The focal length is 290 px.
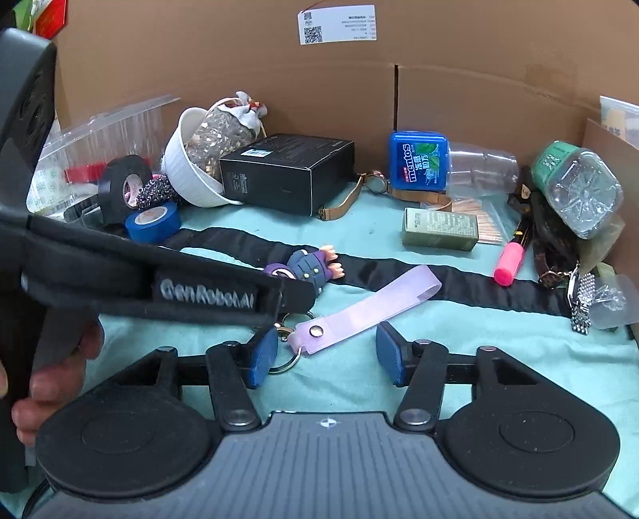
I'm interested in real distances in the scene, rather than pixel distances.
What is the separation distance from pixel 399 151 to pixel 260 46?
197 millimetres

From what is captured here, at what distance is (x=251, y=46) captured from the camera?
26.7 centimetres

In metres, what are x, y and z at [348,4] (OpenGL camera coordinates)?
(0.020, 0.256, -0.220)

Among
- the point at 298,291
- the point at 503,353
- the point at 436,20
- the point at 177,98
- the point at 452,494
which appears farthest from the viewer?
the point at 177,98

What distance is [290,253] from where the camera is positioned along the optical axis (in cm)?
22.8

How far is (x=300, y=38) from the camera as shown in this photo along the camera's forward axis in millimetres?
254

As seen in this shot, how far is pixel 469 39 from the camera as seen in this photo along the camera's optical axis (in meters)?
0.21

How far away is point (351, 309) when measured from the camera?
0.582 ft

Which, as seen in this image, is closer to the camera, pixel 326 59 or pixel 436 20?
pixel 436 20

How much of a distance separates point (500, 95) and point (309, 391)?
0.32 m

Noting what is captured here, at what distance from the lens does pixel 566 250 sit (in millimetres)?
186

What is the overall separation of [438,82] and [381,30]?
0.260 ft

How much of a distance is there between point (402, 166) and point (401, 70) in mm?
107

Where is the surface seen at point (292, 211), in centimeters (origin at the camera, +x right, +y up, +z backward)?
(-3.2, 4.1, -26.4)

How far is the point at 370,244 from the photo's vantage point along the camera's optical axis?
0.24 m

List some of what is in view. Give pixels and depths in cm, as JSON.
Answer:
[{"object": "strap", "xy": [362, 304], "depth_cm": 18.0}, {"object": "doll", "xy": [310, 268], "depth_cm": 18.6}]

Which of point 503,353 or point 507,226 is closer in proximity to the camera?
point 503,353

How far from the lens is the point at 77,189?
250 millimetres
